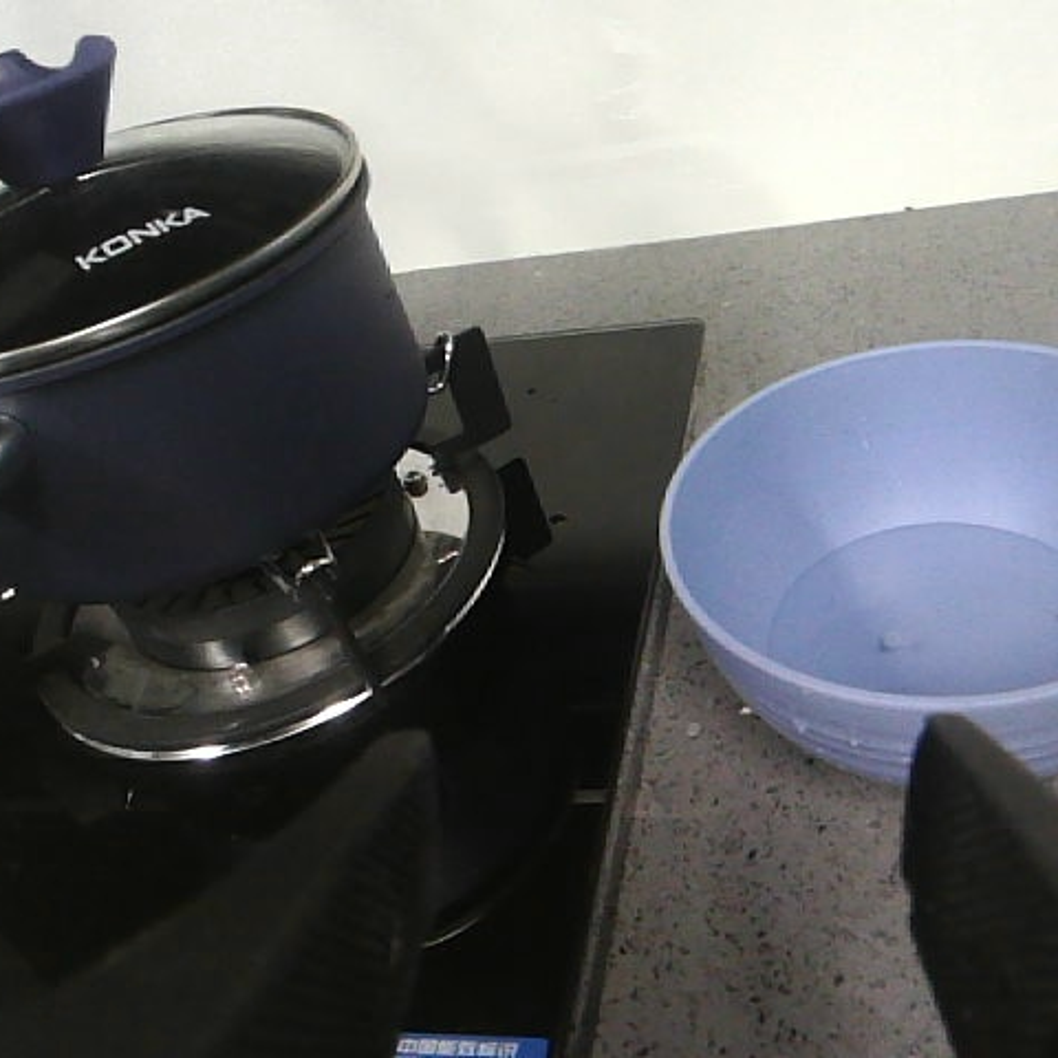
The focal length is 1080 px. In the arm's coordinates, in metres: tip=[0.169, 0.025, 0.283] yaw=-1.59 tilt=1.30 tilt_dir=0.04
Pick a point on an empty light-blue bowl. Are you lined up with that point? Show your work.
Empty light-blue bowl: at (957, 554)
Spot straight below the gripper: below the picture
Gap right in the picture: about 0.065 m
Gap up in the picture: about 0.205 m
Picture right, in the arm's axes = (cos(yaw), sin(yaw)) = (cos(-1.59), sin(-1.59)) = (-0.019, -1.000)
Picture up, in the arm's axes = (-sin(yaw), cos(yaw)) = (1.000, -0.019)
Move = gap right * picture right + gap up * picture up = 0.065 * (-0.019, -1.000) + 0.205 * (1.000, -0.019) = (0.204, -0.069) m
Goal = tip + move = (0.169, 0.025) + (0.204, -0.069) = (0.373, -0.044) m
Length of the move = sqrt(0.204^2 + (-0.069)^2) = 0.215 m
Lined up (within 0.02 m)? 0.215 >= 0.02, so no
